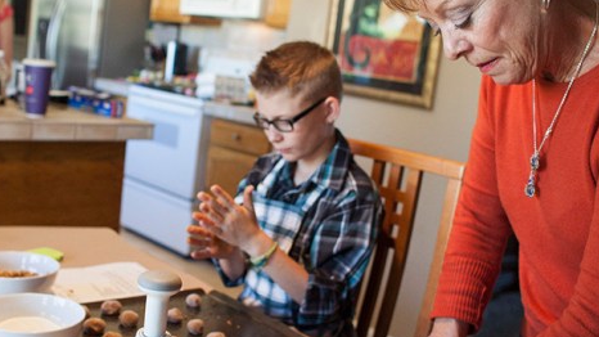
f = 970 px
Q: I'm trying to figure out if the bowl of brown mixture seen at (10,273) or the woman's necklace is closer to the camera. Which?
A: the woman's necklace
